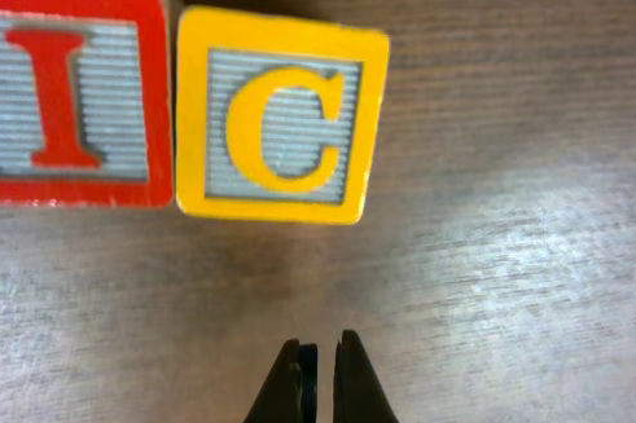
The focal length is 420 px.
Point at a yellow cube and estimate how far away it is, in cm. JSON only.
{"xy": [281, 75], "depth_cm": 6.0}
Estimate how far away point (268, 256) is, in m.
0.104
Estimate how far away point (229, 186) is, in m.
0.066
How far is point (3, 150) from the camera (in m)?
0.059
